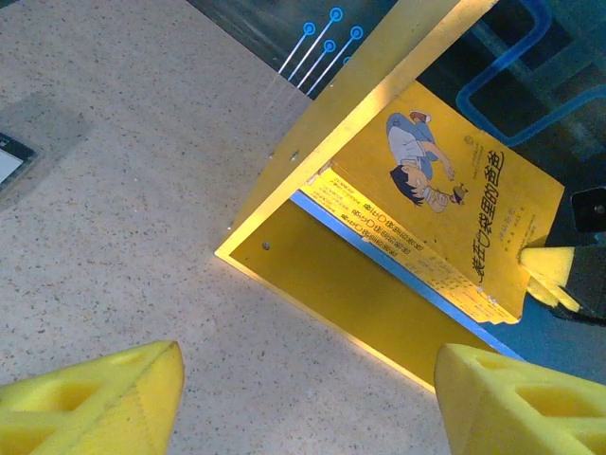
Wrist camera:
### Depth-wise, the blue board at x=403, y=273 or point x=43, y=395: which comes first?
Point x=43, y=395

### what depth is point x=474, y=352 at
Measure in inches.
3.2 in

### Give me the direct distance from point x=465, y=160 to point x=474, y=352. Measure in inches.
11.0 in

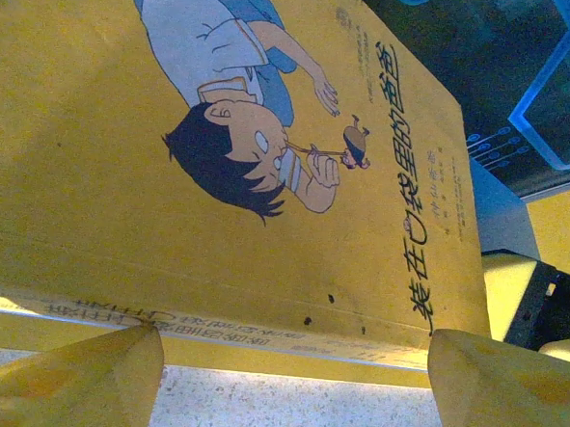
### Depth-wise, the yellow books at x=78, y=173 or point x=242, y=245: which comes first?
The yellow books at x=78, y=173

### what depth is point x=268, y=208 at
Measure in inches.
4.0 in

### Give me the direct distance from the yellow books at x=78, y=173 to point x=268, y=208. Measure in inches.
1.8 in

